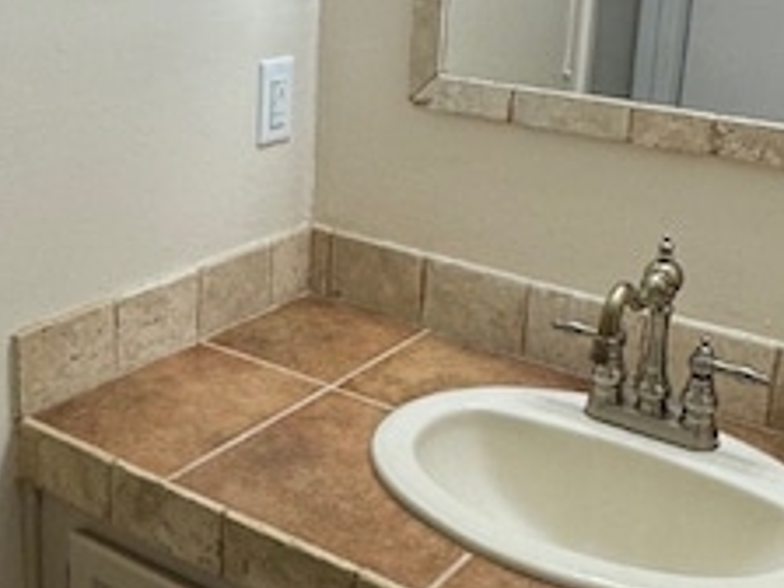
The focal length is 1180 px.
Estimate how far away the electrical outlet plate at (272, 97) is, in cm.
168.9
